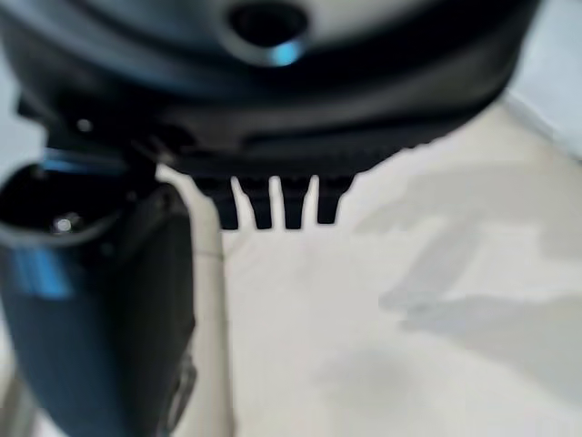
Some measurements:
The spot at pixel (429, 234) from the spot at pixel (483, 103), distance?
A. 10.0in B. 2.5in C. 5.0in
A.

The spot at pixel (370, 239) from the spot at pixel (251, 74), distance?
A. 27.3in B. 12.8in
B.

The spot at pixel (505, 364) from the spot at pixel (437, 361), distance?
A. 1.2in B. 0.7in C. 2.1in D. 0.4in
C.

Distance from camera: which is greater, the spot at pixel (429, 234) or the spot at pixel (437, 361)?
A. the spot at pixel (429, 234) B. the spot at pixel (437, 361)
A.

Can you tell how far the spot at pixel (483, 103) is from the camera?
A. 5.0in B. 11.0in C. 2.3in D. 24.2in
C.

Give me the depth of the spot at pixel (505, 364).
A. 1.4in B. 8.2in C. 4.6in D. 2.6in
B.

